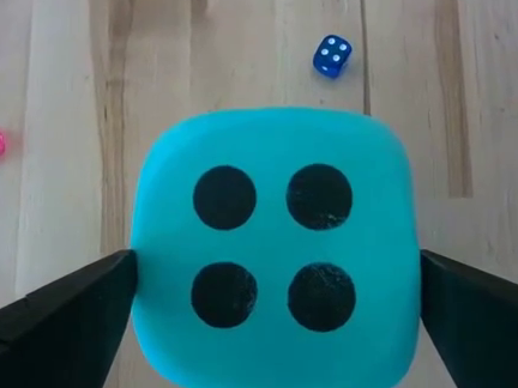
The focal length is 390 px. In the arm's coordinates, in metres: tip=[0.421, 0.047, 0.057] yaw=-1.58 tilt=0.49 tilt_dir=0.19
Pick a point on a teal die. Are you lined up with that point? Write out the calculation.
Teal die: pixel (271, 255)
Spot straight below the gripper: (275, 264)
Offset right in the image ≈ 0.000 m
Offset up in the image ≈ 0.002 m
Image right, in the arm's axes = (cos(yaw), sin(yaw)) = (cos(-1.58), sin(-1.58)) = (-0.009, -1.000)
Image up, in the arm's axes = (-sin(yaw), cos(yaw)) = (1.000, -0.009)
Move = offset right · image right + offset up · image up = 0.000 · (-0.009, -1.000) + 0.002 · (1.000, -0.009) = (0.002, 0.000) m
Target = tip + move = (0.421, 0.047) + (0.002, 0.000) = (0.423, 0.047) m
Distance to move = √(0.002² + 0.000²) = 0.002 m
Lined up (within 0.02 m)? 0.002 < 0.02, so yes
